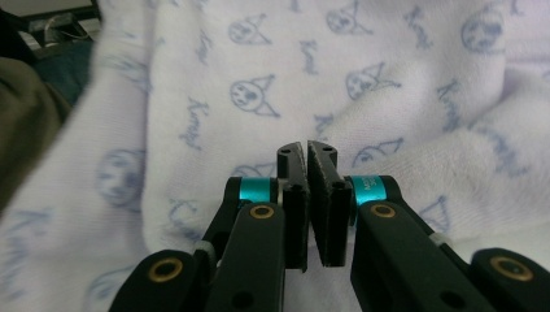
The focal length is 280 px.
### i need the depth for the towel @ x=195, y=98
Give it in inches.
5.6 inches.

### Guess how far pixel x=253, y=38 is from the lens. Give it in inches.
6.6 inches.

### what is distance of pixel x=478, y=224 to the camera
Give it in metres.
0.111 metres.

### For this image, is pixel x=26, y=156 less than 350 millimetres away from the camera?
Yep.

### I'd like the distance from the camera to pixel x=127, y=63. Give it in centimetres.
16.3 centimetres.

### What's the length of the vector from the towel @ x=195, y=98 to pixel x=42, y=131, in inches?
6.7 inches.

